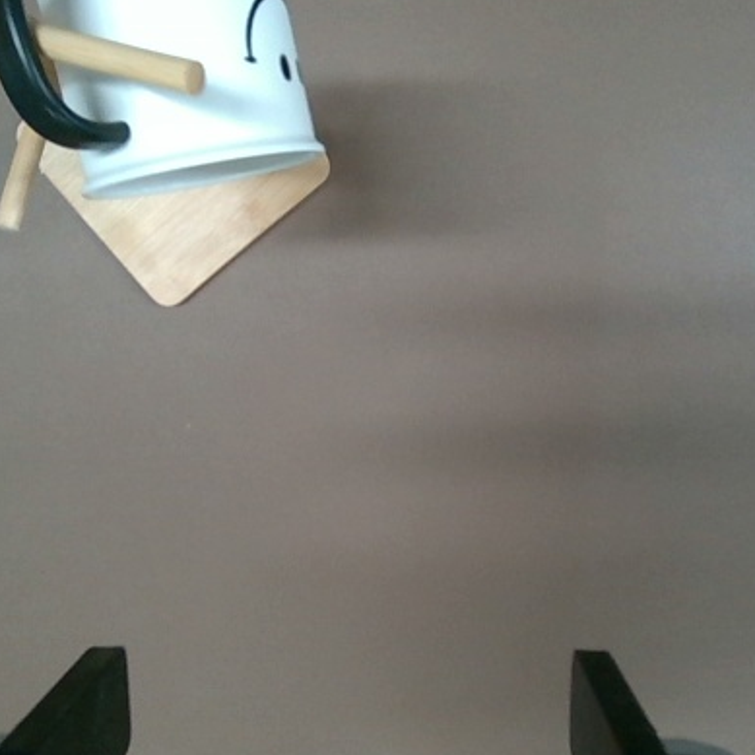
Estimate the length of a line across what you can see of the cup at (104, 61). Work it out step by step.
Physical size ~ 10.0 cm
Edge pixels: (2, 84), (290, 21)
Size in pixels = sqrt((290 - 2)**2 + (84 - 21)**2) = 295 px
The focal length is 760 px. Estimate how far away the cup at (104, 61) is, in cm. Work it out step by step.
Distance from the camera = focal length * physical size / size in pixels = 760 * 10.0 / 295 = 25.8 cm
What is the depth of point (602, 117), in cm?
53.8
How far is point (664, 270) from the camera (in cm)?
56.0
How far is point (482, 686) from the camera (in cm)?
61.8
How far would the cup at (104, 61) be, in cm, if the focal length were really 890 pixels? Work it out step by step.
Distance from the camera = focal length * physical size / size in pixels = 890 * 10.0 / 295 = 30.2 cm
